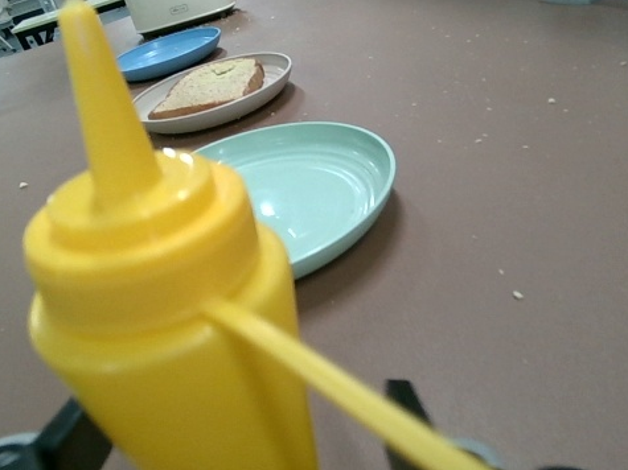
is the bottle located at (x=180, y=339) further away than 20 cm from cam
Options: Yes | No

No

Estimate the true distance between the surface at (x=83, y=209) and the bottle located at (x=180, y=339).

2.3 cm

Which is at a greater distance from the camera, the surface at (x=372, y=86) or the surface at (x=83, y=209)?
Options: the surface at (x=83, y=209) | the surface at (x=372, y=86)

the surface at (x=372, y=86)

closer one? the surface at (x=161, y=206) / the surface at (x=349, y=37)
Options: the surface at (x=349, y=37) | the surface at (x=161, y=206)

the surface at (x=161, y=206)

The surface at (x=483, y=420) nearer to the lens than the surface at (x=462, y=40)?
Options: Yes | No

Yes

Quick one: depth of the surface at (x=21, y=56)?
Options: 133.6 cm | 257.6 cm

133.6 cm

